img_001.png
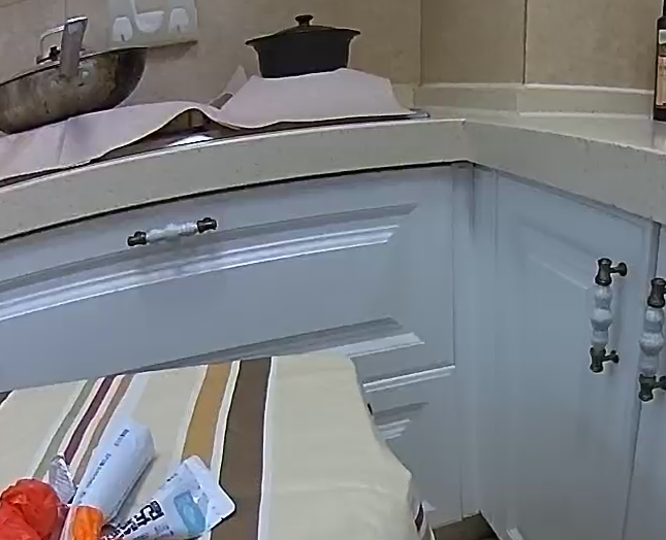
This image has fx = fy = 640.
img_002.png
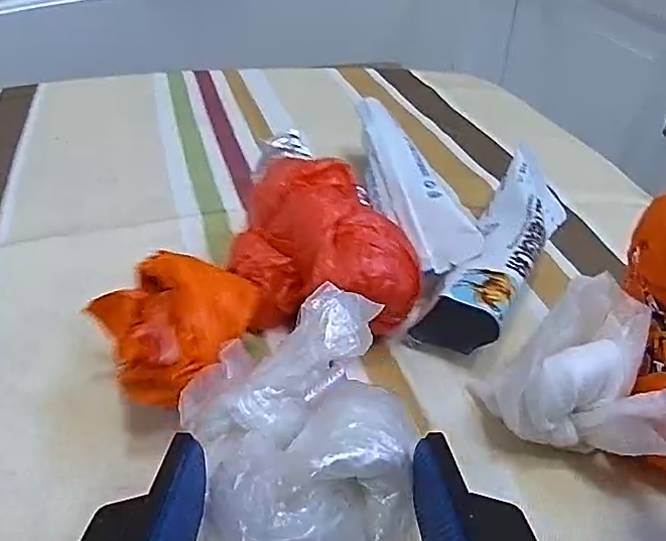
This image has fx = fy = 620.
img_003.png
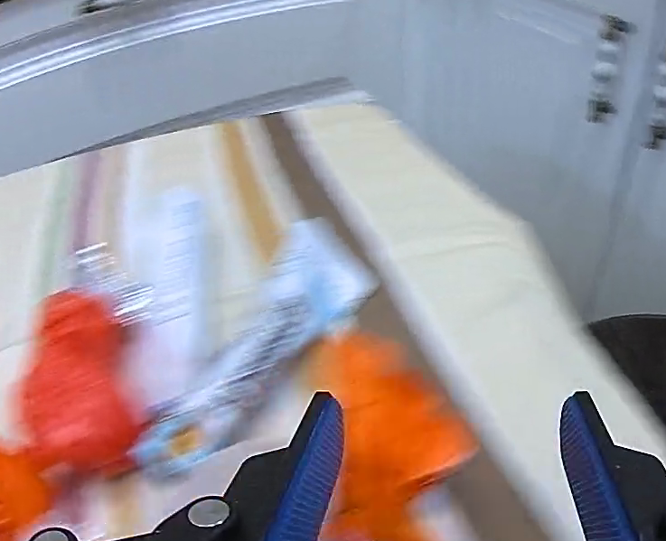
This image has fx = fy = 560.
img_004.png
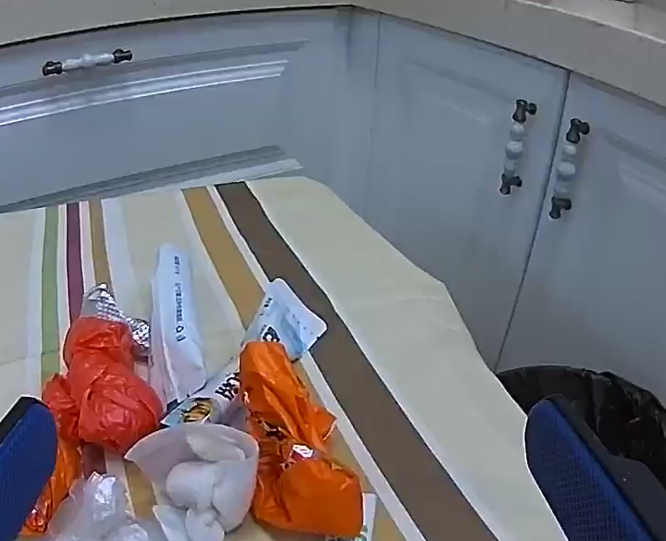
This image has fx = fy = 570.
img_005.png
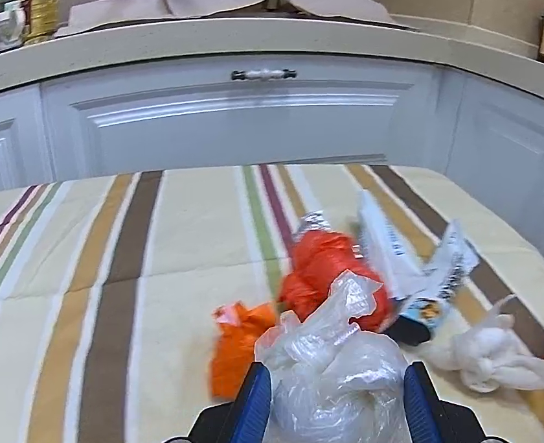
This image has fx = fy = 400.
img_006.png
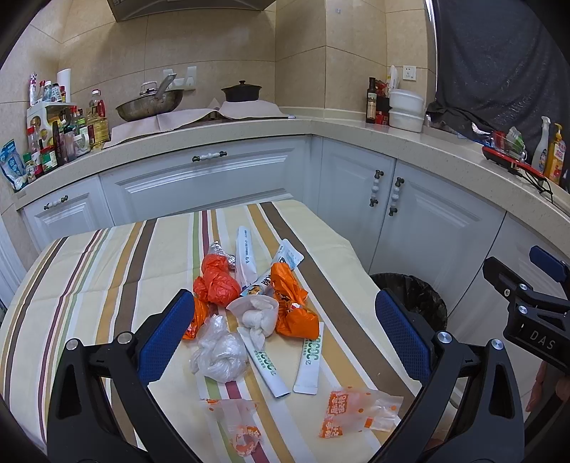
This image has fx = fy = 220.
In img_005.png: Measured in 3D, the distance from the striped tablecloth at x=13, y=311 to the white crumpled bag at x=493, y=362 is 0.33 metres.
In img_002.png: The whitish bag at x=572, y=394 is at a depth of 0.17 metres.
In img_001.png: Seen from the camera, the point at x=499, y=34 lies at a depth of 0.99 metres.
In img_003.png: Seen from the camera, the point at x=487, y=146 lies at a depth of 0.74 metres.
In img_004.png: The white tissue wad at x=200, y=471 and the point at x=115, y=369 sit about 0.07 metres from each other.
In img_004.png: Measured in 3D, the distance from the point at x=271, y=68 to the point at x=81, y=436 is 0.68 metres.
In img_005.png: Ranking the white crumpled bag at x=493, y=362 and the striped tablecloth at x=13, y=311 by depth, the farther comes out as the striped tablecloth.
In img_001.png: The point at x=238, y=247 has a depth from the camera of 0.84 metres.
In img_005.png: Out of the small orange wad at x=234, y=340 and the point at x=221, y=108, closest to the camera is the small orange wad at x=234, y=340.
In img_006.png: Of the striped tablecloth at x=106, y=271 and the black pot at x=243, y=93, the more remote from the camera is the black pot.
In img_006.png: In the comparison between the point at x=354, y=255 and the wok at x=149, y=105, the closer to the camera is the point at x=354, y=255.
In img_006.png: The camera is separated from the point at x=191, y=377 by 0.18 metres.
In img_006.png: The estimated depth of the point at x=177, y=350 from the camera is 0.20 metres.
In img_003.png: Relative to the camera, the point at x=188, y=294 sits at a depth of 0.23 metres.
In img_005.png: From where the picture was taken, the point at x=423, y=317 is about 0.21 metres away.
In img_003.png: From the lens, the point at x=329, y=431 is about 0.11 metres away.
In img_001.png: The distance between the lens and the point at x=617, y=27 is 0.93 metres.
